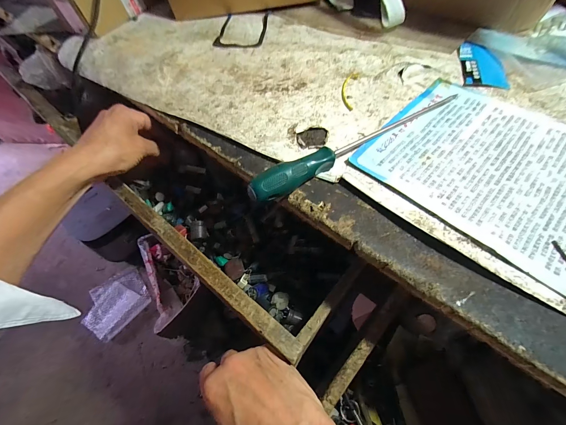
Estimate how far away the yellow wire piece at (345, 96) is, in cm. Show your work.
Opposite edges: (355, 73), (348, 110)
Real size across the view ≈ 5.0 cm
Size in pixels = √((355 - 348)² + (110 - 73)²) = 38 px
Focal length ≈ 270 px
Depth = focal length × real size / size in pixels = 270 × 5.0 / 38 = 35.5 cm
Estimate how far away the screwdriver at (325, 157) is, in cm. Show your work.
Opposite edges: (249, 198), (456, 95)
Real size across the view ≈ 24.8 cm
Size in pixels = √((456 - 249)² + (198 - 95)²) = 231 px
Depth = focal length × real size / size in pixels = 270 × 24.8 / 231 = 29.0 cm
